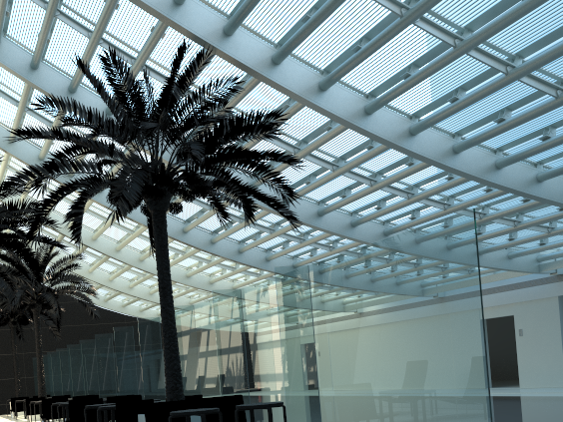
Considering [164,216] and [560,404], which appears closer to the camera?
[164,216]

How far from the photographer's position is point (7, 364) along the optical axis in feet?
138

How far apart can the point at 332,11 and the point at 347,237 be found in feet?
31.6

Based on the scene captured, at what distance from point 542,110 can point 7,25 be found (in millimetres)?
11828

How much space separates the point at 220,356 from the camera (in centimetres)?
1436

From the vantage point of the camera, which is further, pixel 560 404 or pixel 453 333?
pixel 560 404

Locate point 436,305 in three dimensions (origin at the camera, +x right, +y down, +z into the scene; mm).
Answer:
(1627, 995, 9171)

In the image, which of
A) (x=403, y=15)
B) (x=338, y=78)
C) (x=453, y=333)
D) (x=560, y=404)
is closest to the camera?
(x=453, y=333)

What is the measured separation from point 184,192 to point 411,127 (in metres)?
4.48

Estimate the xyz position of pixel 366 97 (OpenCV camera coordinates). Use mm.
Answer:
(1540, -2013, 16557)

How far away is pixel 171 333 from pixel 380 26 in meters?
5.96

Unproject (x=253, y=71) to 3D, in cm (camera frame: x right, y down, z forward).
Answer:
(-50, -236, 1568)

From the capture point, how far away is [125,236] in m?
31.9

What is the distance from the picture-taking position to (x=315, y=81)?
1604 cm

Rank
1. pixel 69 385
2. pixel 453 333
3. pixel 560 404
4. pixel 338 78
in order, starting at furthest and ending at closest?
1. pixel 69 385
2. pixel 560 404
3. pixel 338 78
4. pixel 453 333

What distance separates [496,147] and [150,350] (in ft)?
28.4

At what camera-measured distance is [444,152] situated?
55.0 ft

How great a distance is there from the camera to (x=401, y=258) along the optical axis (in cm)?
984

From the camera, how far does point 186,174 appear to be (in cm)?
1610

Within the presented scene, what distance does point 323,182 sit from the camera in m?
20.0

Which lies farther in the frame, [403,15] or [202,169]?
[202,169]

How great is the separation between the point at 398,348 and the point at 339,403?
5.82 ft

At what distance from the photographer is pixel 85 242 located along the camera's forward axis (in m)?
32.2
